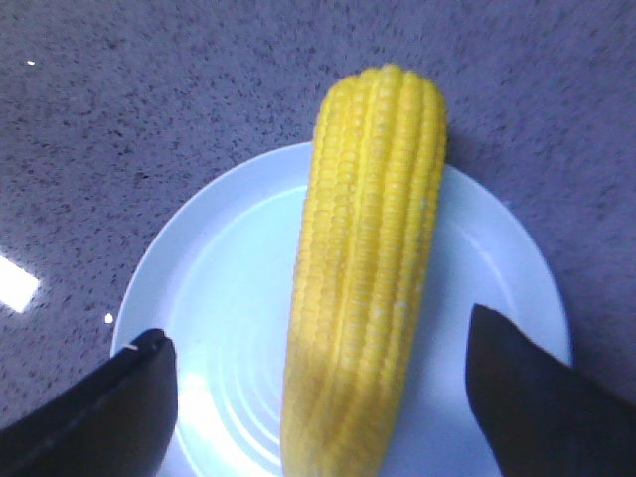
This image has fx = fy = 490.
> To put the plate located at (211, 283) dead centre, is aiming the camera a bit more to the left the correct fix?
yes
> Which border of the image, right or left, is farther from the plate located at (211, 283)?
right
